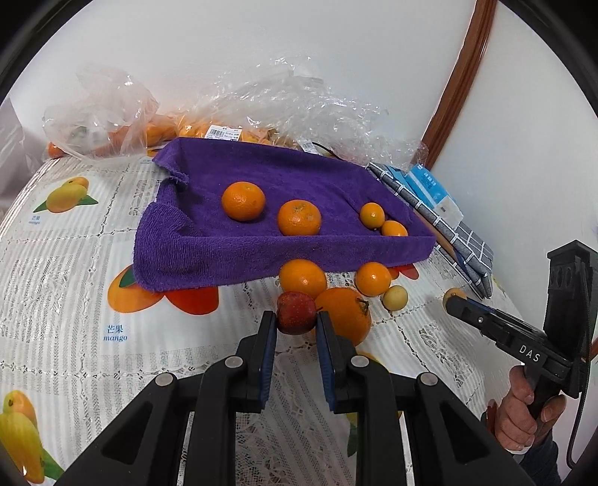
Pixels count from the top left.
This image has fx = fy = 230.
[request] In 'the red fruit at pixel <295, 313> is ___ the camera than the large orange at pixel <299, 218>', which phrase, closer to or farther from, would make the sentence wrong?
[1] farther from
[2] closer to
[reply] 1
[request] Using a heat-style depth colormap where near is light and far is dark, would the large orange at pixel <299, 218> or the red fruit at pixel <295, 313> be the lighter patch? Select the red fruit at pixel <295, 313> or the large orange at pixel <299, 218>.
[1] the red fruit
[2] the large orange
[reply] 1
